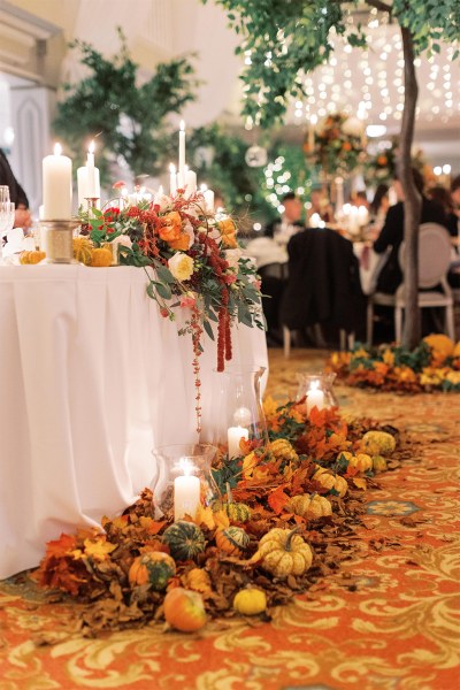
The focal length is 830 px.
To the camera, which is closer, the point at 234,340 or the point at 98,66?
the point at 234,340

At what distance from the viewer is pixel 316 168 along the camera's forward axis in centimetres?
887

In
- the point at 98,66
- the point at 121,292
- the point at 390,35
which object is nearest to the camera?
the point at 121,292

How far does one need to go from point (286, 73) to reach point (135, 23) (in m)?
3.82

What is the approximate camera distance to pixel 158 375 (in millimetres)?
2877

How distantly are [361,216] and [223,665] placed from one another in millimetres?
5952

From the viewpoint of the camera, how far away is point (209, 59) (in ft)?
33.6

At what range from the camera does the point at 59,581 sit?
86.0 inches

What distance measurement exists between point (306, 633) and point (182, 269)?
4.21 feet

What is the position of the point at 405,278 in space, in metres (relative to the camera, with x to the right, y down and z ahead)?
(1.22, -0.46, 5.76)

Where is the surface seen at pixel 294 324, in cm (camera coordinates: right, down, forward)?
(52, -16, 665)

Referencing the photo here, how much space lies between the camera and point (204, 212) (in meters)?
3.09

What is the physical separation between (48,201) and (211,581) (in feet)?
3.91

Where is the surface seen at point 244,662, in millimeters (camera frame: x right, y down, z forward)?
(31, 693, 1810)

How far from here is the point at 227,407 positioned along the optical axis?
10.2 feet

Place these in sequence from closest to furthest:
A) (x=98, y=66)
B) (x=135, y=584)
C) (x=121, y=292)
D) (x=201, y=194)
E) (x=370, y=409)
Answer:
1. (x=135, y=584)
2. (x=121, y=292)
3. (x=201, y=194)
4. (x=370, y=409)
5. (x=98, y=66)

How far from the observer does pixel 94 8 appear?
7.89m

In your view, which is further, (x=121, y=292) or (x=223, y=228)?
(x=223, y=228)

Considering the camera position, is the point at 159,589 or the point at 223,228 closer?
the point at 159,589

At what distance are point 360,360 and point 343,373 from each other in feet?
0.58

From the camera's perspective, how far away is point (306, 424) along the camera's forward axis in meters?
3.68

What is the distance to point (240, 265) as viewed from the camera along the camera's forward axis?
10.7ft

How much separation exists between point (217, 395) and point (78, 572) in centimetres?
120
